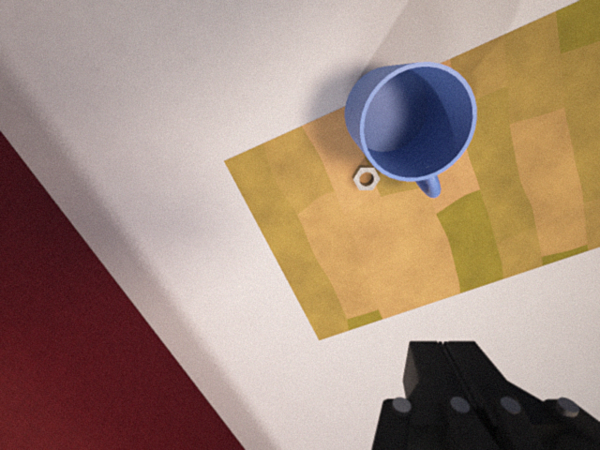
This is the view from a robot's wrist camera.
Q: Give me the range from the camera to the mug at (412,120).
A: 36.3 centimetres
Q: i need the depth for pixel (581,321)
A: 47.1 centimetres
Q: How far is pixel (577,140) from me, looking through this camera?
A: 37.4 centimetres
Q: How far away does pixel (335,236) sit from the point where this was shot?
A: 42.3 centimetres
Q: Say whether the nut at (368,184) is located less than 27 centimetres from the camera that shot this.
A: No
Q: distance from camera to pixel (245,16)?
A: 33.1 centimetres
